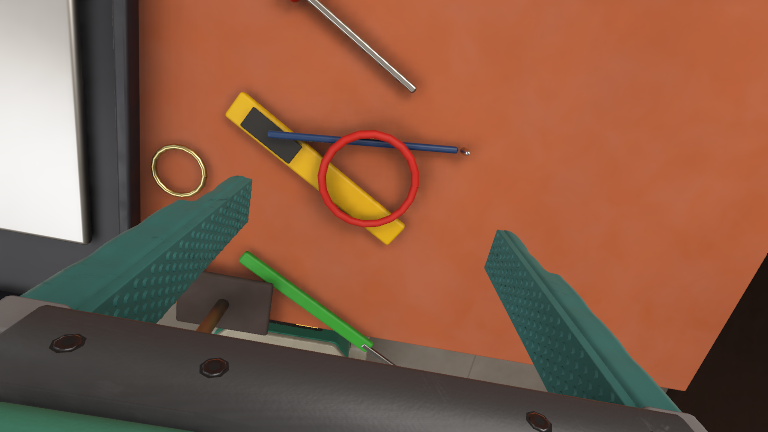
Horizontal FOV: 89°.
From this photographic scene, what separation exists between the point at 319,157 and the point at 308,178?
0.02 meters

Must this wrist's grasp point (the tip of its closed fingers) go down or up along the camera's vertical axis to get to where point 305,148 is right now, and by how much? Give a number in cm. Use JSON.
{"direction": "up", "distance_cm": 6.2}

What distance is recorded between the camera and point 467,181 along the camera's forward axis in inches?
13.79

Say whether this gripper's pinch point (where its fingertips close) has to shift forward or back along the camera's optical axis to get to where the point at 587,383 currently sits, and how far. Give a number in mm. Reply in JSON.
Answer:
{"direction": "back", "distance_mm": 95}

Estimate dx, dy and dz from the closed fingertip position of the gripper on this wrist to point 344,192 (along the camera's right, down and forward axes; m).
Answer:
(-0.029, -0.025, 0.138)

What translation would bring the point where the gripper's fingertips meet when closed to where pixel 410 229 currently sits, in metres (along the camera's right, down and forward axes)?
(0.030, 0.008, 0.158)

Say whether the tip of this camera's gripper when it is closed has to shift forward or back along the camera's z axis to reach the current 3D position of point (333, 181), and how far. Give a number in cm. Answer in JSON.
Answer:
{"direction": "forward", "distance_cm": 13.4}

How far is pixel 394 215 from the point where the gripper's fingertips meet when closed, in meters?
0.14

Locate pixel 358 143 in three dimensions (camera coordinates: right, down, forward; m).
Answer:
(-0.021, -0.060, 0.327)

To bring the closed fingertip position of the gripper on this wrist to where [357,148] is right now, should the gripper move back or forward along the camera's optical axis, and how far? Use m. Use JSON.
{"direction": "forward", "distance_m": 0.132}

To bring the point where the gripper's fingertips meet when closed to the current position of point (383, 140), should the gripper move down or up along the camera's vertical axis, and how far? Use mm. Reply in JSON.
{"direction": "up", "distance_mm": 66}

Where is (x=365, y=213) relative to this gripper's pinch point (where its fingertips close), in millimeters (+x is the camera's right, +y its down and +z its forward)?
(-11, -7, 144)

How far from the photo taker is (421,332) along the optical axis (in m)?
0.41

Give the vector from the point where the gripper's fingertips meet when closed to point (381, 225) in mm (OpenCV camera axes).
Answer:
(3, 4, 141)

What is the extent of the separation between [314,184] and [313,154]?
1.04 inches

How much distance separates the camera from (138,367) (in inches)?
2.52

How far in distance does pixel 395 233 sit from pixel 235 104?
174mm

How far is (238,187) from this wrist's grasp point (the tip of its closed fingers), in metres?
0.07

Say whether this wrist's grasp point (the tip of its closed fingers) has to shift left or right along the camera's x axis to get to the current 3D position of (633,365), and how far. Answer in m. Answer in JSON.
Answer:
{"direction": "right", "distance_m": 0.079}

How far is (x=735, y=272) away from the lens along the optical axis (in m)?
0.38
